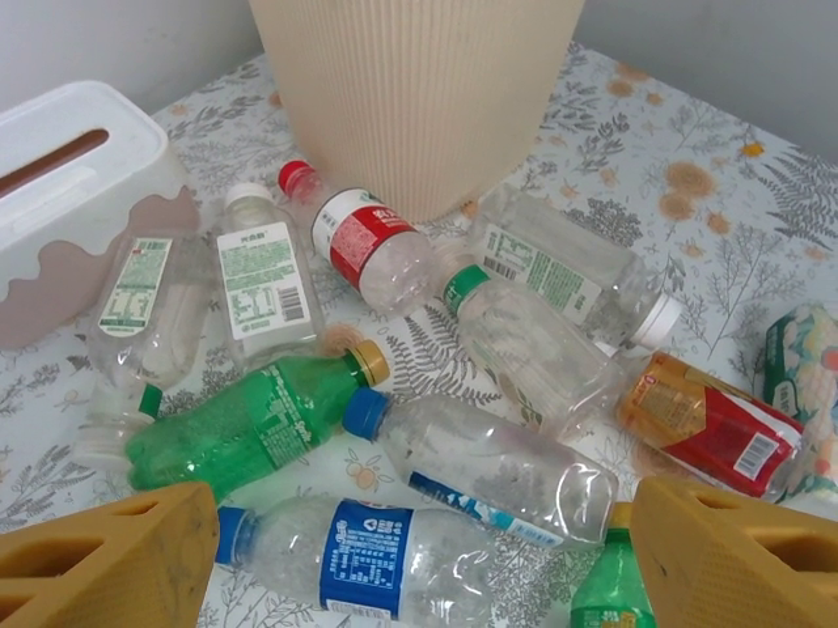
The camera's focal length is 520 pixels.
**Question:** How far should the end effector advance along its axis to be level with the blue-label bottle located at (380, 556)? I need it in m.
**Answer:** 0.112 meters

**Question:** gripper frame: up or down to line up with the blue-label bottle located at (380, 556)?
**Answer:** down

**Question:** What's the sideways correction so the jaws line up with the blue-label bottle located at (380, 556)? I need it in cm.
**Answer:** left: 2.0 centimeters

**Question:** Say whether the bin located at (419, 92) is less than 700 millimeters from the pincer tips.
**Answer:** yes

